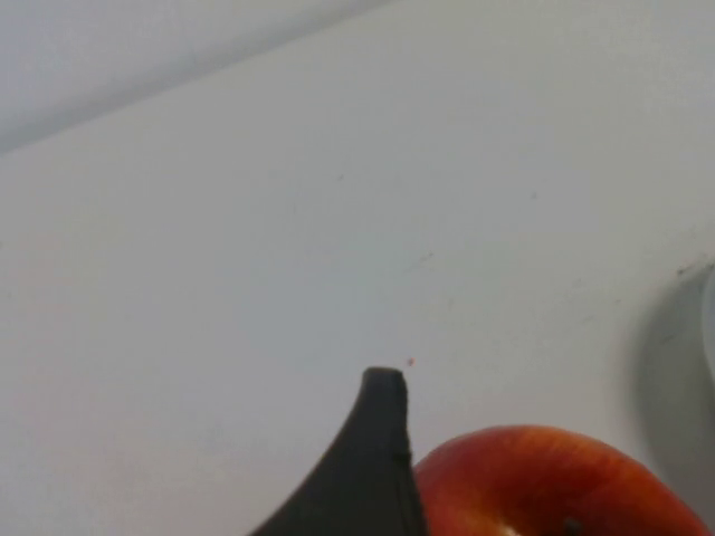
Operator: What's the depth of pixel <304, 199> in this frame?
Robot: 34.2 centimetres
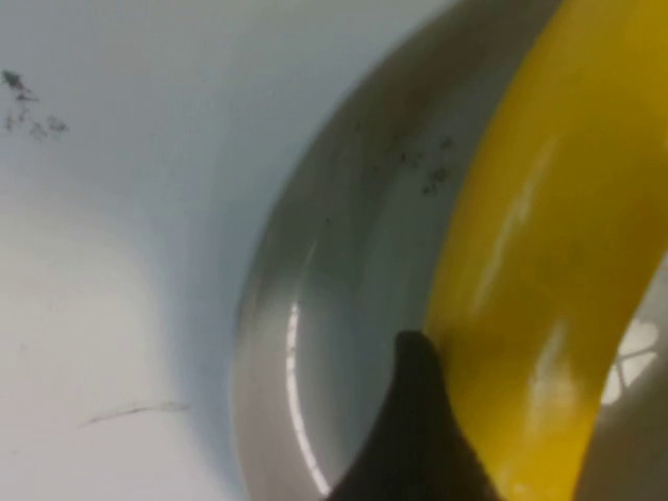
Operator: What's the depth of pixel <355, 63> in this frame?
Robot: 14.8 centimetres
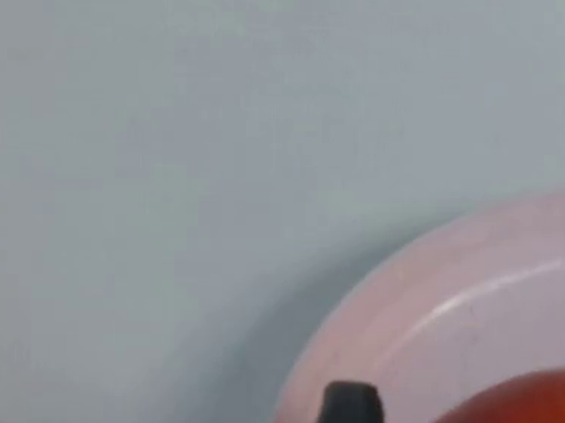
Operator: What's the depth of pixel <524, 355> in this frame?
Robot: 22.6 centimetres
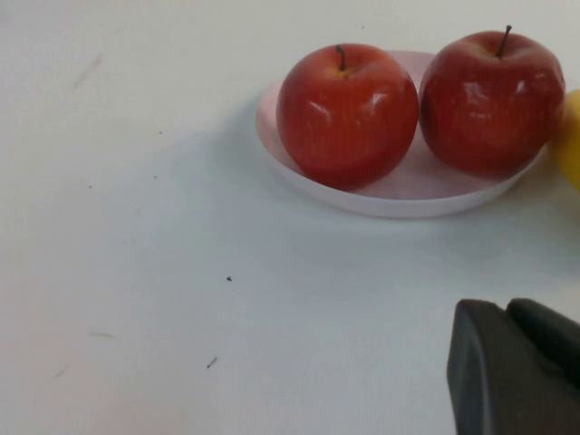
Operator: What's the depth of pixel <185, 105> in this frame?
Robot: 42.2 centimetres
